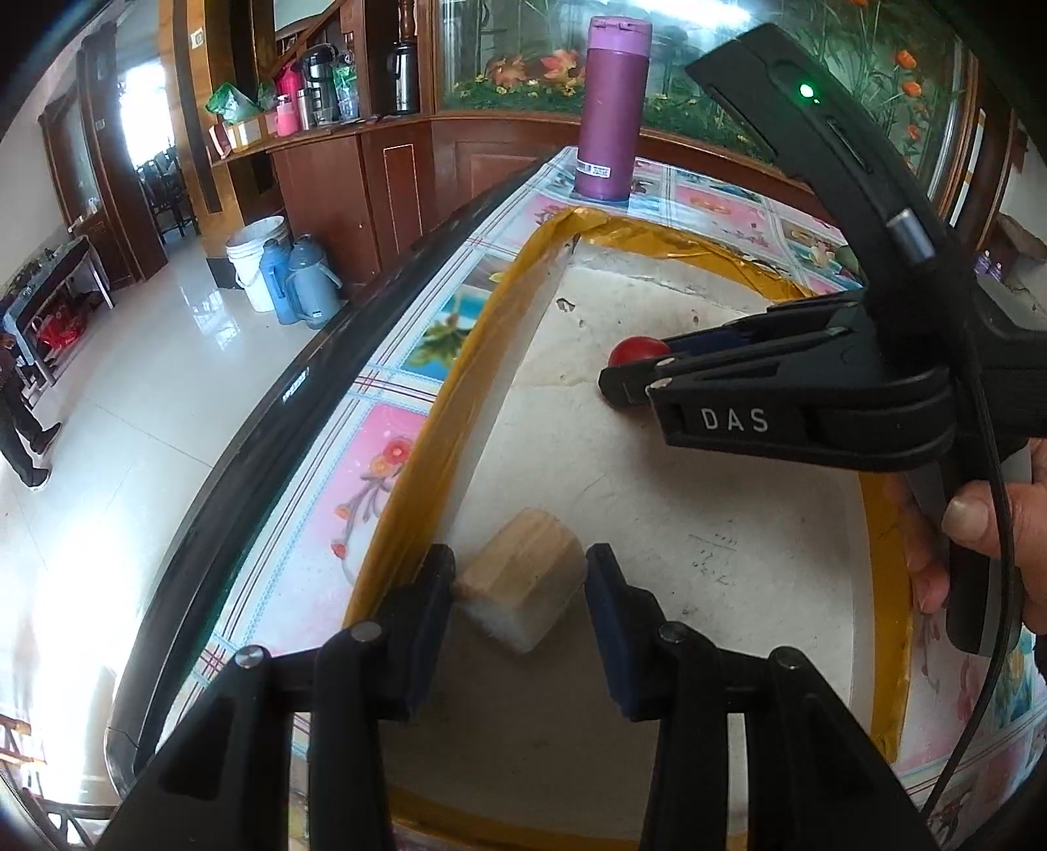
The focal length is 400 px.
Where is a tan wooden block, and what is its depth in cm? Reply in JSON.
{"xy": [523, 582], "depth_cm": 9.9}
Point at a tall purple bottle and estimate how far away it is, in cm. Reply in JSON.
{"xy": [612, 110], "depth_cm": 28.1}
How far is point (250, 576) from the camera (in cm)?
13.0
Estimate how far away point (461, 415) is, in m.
0.135
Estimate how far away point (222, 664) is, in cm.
10.6
